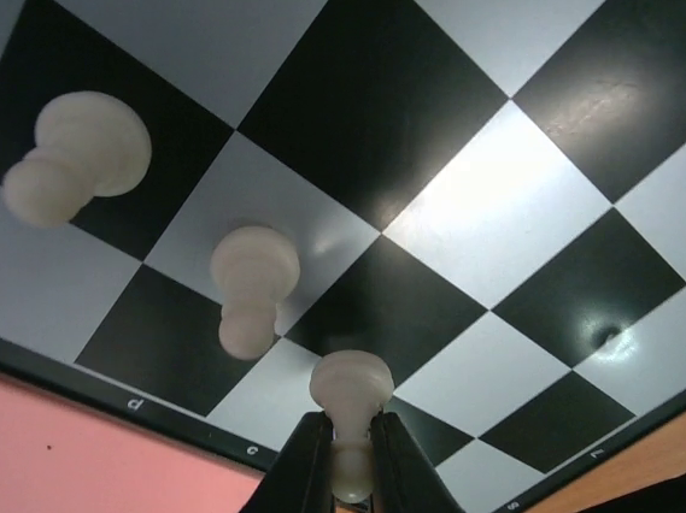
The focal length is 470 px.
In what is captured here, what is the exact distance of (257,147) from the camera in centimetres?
7.8

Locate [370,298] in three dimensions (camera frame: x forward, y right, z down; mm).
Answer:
(96, 6, 9)

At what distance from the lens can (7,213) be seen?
0.264ft

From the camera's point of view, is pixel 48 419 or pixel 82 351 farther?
pixel 48 419

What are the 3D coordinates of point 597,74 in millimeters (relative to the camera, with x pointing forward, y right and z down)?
(75, 41, -29)

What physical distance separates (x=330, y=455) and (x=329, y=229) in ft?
0.132

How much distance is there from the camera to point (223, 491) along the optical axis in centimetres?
14.9

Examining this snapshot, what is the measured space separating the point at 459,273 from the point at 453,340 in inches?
0.70

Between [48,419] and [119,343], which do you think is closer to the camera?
[119,343]

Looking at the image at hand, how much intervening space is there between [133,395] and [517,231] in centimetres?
9.0

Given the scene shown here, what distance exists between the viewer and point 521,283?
0.097 metres

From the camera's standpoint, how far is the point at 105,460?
13.7cm

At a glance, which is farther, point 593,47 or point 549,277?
point 549,277

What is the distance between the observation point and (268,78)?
2.84 inches

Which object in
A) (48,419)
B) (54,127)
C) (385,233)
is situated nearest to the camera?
(54,127)

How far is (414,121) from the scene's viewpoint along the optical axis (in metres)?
0.077

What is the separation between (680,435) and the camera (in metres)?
0.158

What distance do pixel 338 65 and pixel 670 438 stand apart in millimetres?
172

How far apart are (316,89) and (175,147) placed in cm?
2.5

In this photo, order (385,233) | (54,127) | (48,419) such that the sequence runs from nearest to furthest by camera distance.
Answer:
(54,127), (385,233), (48,419)

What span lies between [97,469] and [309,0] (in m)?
0.141

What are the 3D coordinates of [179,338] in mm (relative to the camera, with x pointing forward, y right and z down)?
(98, -34, 17)

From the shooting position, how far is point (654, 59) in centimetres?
7.5
